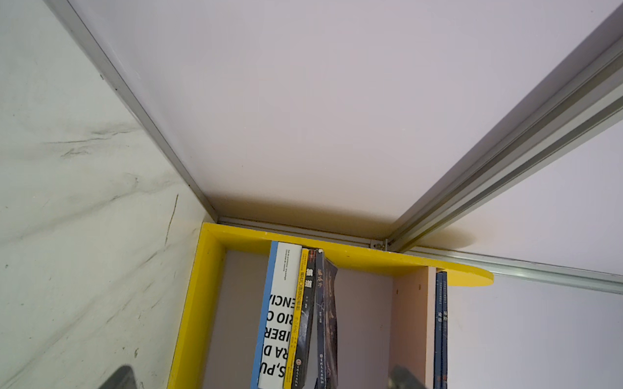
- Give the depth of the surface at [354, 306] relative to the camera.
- 75.2 centimeters
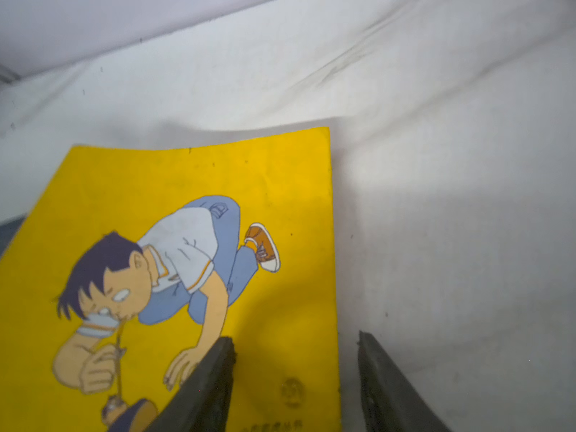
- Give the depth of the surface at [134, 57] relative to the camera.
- 25.1 centimeters
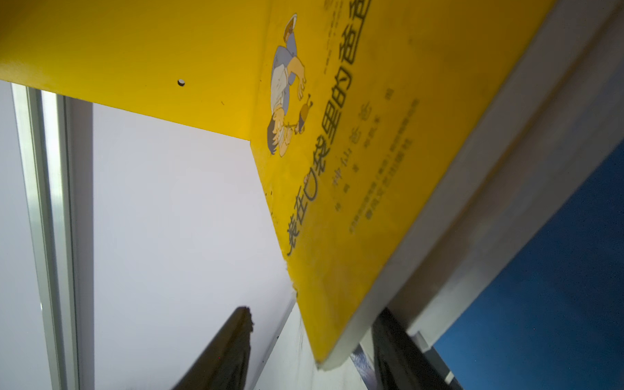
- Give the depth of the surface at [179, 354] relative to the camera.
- 52.4 centimeters
